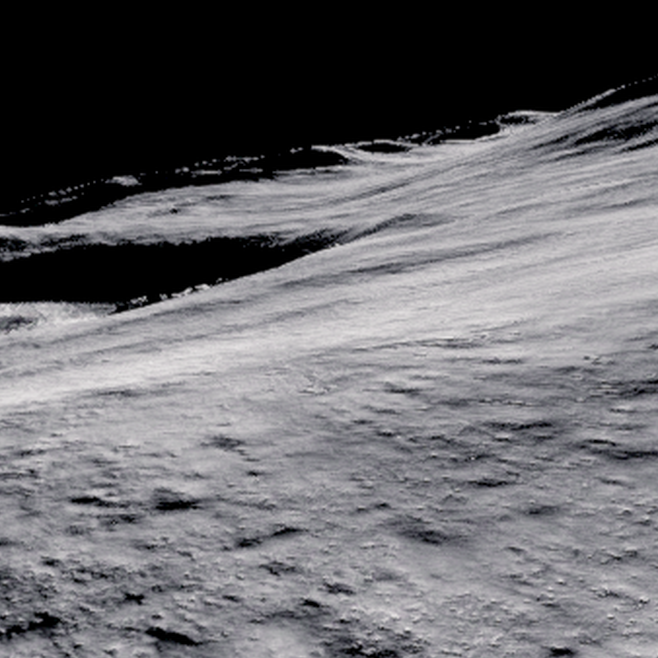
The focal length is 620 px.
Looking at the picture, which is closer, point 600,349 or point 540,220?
point 600,349

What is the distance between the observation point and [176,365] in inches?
1109

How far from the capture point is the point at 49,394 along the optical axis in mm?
25941

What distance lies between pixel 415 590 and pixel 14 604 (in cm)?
629

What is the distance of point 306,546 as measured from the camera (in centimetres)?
991

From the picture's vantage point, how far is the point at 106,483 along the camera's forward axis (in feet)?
43.1

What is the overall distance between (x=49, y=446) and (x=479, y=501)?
38.3 feet

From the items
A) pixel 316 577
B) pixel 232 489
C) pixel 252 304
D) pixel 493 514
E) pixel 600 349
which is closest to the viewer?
pixel 316 577

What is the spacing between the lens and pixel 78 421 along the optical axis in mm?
18445

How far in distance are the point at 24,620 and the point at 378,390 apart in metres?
10.6

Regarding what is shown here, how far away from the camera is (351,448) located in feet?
43.9

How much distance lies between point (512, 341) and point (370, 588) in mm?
12314

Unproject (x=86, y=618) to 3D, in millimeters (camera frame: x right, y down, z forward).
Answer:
(-3636, 4365, 8559)

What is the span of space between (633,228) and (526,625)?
159ft

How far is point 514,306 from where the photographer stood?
2546cm

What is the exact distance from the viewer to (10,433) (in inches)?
718

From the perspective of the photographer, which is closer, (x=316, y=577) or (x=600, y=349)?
(x=316, y=577)

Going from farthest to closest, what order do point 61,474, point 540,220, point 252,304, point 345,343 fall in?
point 540,220
point 252,304
point 345,343
point 61,474

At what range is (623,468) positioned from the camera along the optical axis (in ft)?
36.8

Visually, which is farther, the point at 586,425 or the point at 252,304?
the point at 252,304

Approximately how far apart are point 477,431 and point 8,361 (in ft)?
145

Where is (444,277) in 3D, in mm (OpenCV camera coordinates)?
(7521, -3269, 45249)

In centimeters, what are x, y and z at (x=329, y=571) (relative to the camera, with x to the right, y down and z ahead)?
(-2, 366, 919)
